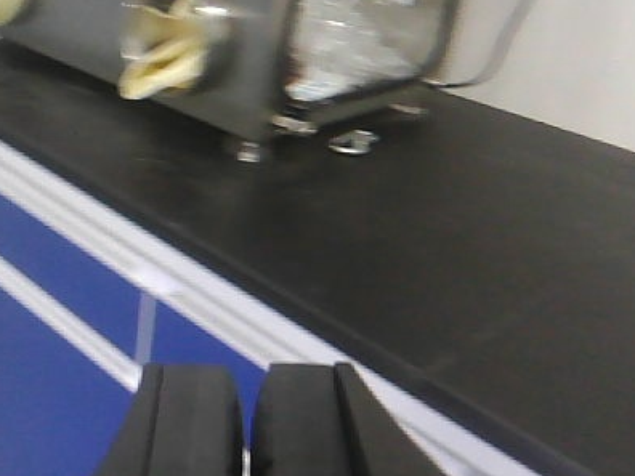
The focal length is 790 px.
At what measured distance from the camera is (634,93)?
45.60 inches

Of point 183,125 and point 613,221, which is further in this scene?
point 183,125

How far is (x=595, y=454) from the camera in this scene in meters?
0.550

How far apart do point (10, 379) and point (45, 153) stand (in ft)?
1.218

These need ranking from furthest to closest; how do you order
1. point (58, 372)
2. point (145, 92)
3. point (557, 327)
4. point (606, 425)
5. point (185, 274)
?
point (58, 372) → point (145, 92) → point (185, 274) → point (557, 327) → point (606, 425)

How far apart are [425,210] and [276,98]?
0.677ft

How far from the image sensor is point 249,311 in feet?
2.325

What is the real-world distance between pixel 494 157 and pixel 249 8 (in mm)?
399

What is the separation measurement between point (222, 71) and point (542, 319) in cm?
43.9

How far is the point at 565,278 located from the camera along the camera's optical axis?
0.777 m

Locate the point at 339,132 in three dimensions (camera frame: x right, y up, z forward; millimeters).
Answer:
(29, 140, 1049)

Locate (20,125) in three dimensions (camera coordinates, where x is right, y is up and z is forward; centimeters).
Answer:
(-35.9, 13.6, 92.9)

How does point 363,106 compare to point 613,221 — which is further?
point 363,106

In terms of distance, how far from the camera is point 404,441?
0.101 metres

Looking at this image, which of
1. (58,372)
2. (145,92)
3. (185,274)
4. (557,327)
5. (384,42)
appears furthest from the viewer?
(384,42)

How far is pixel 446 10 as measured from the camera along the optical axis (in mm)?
1125

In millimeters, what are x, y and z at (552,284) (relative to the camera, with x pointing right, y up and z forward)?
(216, -43, 759)

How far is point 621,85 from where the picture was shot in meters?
1.166

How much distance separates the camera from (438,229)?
83.2 centimetres

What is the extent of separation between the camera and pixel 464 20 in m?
1.281

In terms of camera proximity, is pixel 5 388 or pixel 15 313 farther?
pixel 5 388

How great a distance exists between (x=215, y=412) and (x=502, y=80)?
1.236 meters

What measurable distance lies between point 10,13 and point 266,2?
44.8cm
